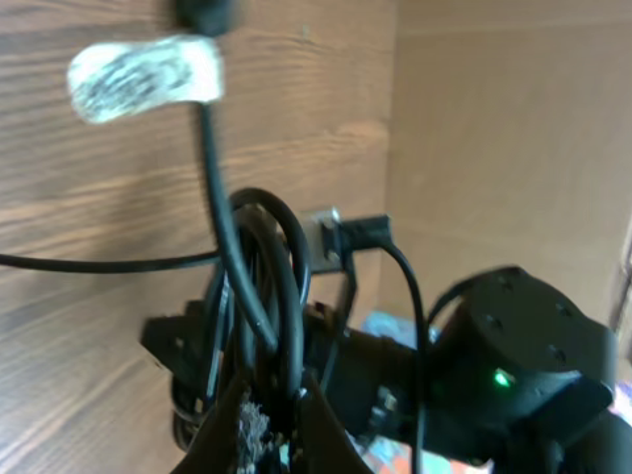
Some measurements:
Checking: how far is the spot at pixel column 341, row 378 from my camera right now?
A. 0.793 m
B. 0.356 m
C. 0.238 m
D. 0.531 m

C

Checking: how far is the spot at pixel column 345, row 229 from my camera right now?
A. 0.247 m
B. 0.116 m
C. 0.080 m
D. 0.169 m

A

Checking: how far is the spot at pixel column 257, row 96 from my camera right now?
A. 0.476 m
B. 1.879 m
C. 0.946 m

A

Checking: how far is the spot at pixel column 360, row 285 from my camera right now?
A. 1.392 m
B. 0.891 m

B

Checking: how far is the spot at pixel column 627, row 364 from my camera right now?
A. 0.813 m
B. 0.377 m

A

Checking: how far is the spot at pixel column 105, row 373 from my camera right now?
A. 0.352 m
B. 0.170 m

A

